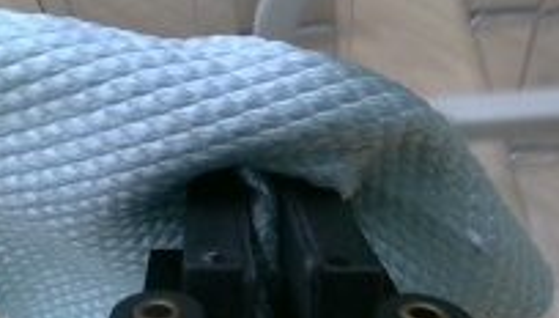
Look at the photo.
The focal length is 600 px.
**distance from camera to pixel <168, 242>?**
98 mm

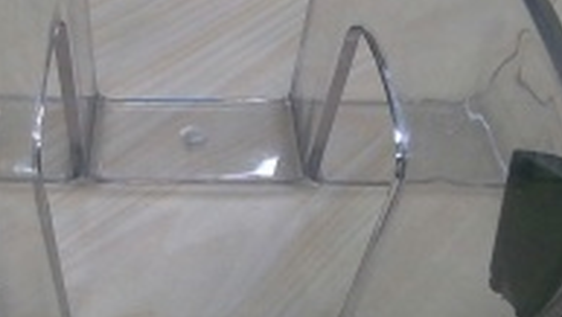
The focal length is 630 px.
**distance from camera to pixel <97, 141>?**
230 mm

